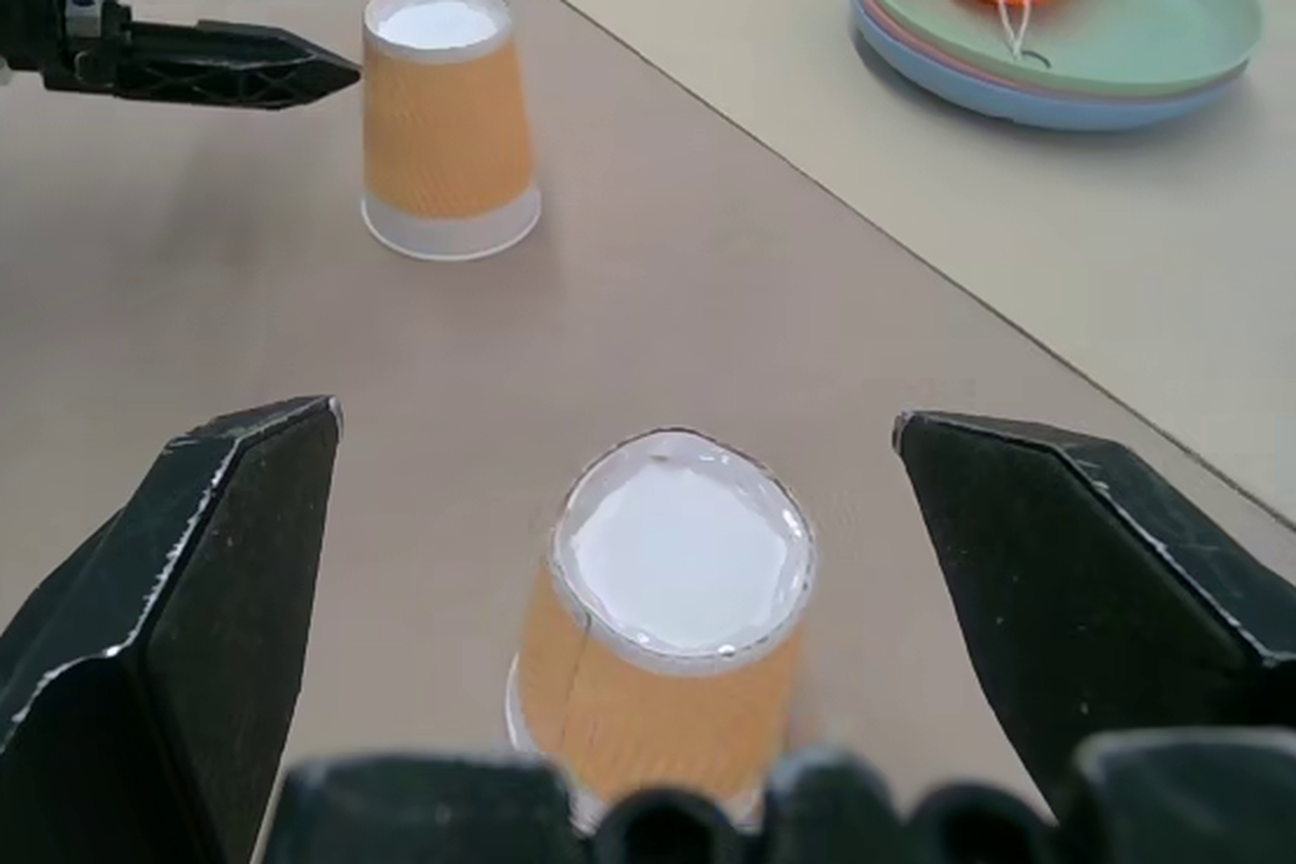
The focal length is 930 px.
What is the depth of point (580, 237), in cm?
37.8
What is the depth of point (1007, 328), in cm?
34.8
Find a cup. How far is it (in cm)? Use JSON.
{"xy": [449, 155], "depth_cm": 34.4}
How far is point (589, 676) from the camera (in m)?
0.18
